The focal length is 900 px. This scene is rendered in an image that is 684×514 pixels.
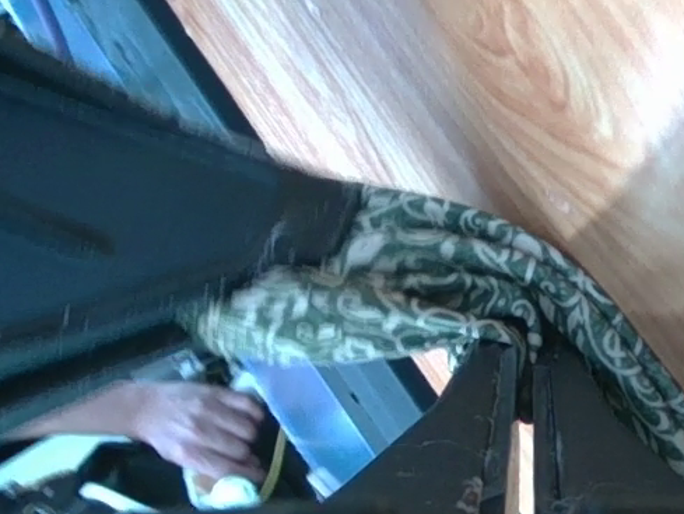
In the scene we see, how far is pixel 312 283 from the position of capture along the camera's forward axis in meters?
0.14

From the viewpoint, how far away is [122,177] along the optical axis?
0.15 m

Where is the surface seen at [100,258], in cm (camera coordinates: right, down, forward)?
(-3.4, 0.0, 14.1)

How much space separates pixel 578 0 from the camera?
0.10 metres

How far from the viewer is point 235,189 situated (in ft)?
0.47

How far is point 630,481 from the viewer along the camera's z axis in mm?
83

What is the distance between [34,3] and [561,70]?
0.42 meters

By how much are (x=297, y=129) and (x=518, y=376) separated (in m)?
0.13

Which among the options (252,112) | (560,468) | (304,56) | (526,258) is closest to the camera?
(560,468)

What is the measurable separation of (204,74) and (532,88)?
0.671 feet

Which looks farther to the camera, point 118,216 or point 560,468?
point 118,216

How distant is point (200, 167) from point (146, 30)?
209 mm

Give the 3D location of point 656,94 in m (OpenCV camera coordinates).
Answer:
(0.034, -0.018, 0.092)

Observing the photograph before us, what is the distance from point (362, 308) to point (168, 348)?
34 millimetres

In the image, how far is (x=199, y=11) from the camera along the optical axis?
0.871ft

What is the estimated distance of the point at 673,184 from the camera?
3.88 inches

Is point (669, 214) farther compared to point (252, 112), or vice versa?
point (252, 112)

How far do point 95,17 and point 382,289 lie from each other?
29.2cm

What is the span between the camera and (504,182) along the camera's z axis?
0.459 ft

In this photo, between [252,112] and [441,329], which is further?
[252,112]

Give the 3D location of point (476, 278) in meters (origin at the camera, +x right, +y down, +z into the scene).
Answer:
(0.021, 0.003, 0.136)

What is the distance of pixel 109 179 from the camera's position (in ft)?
0.48

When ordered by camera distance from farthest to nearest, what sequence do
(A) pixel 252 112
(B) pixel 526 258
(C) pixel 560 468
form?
(A) pixel 252 112
(B) pixel 526 258
(C) pixel 560 468
